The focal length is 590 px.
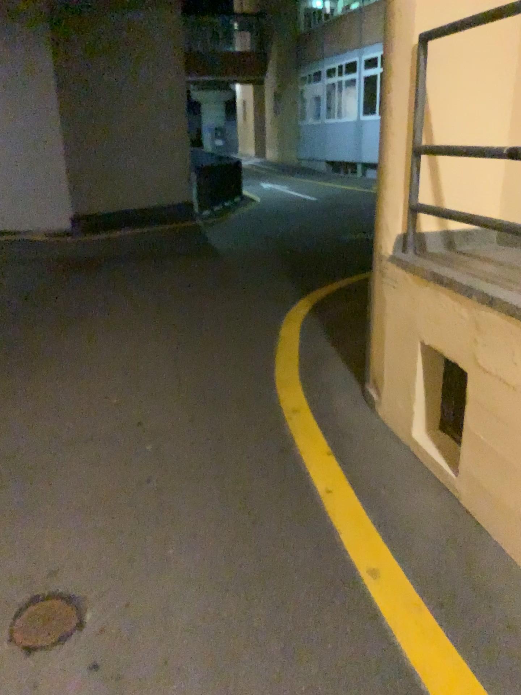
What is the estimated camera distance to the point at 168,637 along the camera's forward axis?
1794mm

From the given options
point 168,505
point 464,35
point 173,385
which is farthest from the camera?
point 173,385

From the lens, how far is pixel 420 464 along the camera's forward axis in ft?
8.83

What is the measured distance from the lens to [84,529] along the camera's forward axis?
2.30m

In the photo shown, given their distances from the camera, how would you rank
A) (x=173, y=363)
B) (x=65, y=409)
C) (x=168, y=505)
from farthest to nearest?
(x=173, y=363)
(x=65, y=409)
(x=168, y=505)

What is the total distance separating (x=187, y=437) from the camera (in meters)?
2.99

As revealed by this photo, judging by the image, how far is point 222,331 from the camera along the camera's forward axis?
452 cm

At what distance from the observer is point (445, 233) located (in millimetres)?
2811

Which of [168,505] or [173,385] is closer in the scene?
[168,505]

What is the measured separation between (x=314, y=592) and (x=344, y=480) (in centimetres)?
69

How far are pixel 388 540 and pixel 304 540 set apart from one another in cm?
32

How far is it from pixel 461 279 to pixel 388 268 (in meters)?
0.63

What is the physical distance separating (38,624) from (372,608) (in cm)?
107

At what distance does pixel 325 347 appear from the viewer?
4125 mm

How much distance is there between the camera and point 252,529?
229 cm

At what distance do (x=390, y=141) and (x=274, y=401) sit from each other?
1523mm

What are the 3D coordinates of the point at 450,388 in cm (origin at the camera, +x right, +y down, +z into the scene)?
(84, 21, 257)

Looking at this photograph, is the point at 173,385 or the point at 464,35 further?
the point at 173,385

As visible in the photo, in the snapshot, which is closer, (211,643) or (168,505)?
(211,643)

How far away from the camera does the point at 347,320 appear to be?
466cm

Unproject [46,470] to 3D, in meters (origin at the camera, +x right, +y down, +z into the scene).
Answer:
(-0.99, 0.60, 2.71)

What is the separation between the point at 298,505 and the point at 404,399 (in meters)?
0.85

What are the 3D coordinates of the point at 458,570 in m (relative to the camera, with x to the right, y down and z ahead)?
(0.69, 0.80, 2.04)
